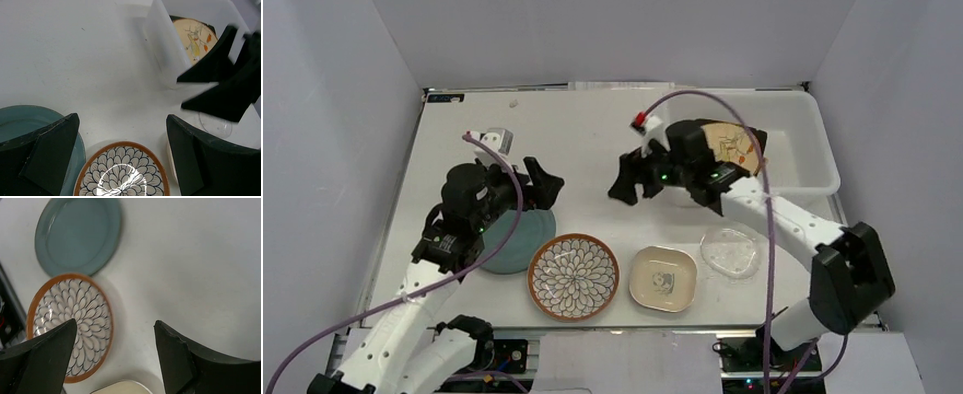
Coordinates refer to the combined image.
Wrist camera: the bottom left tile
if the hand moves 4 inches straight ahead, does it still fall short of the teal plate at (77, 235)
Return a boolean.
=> true
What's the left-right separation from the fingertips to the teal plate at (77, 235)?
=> 3.7 inches left
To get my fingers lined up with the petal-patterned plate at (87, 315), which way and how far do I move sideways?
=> 2.5 inches left
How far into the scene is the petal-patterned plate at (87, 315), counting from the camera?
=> 13.3 inches
